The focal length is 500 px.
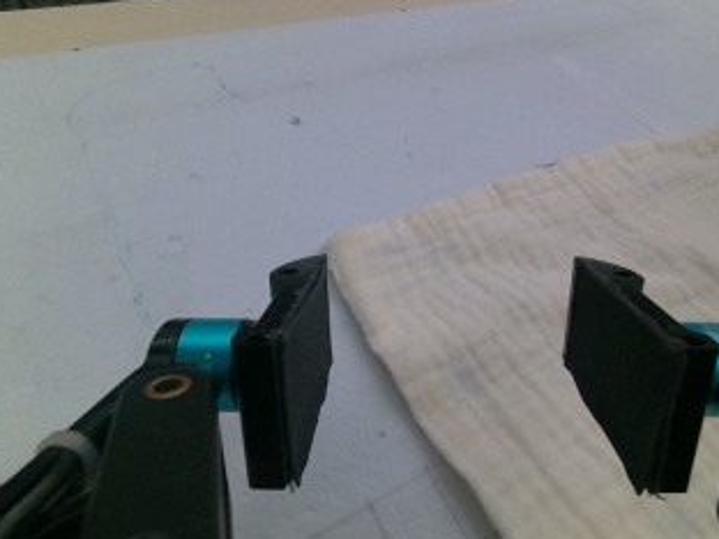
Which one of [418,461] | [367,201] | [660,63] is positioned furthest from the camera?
[660,63]

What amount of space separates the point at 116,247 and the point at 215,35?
16.1 centimetres

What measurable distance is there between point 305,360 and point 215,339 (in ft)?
0.048

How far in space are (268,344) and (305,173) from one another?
16.3cm

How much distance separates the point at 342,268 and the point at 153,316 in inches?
2.67

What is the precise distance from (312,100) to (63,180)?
0.392 feet

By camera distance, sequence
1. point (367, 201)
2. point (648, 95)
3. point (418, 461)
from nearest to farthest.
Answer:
point (418, 461)
point (367, 201)
point (648, 95)

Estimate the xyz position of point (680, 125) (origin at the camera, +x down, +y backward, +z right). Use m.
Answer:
(-0.087, -0.284, 0.193)

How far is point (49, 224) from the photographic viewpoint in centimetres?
19.6

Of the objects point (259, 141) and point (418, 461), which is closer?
point (418, 461)

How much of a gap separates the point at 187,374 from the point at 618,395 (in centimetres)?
6.9

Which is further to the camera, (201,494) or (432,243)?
(432,243)

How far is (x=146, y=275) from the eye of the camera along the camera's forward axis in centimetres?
18.5

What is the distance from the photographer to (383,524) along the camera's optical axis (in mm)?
138

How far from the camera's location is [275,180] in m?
0.222

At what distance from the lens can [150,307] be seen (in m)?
0.176

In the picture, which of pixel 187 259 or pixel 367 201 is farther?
pixel 367 201

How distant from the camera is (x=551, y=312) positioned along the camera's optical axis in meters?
0.189

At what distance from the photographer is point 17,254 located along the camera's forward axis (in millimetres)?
186

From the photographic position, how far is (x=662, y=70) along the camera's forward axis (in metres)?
0.324

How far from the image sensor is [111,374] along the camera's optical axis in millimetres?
161

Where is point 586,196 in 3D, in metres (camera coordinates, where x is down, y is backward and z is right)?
(-0.035, -0.233, 0.110)

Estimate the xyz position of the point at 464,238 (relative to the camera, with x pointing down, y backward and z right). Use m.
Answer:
(-0.013, -0.209, 0.045)
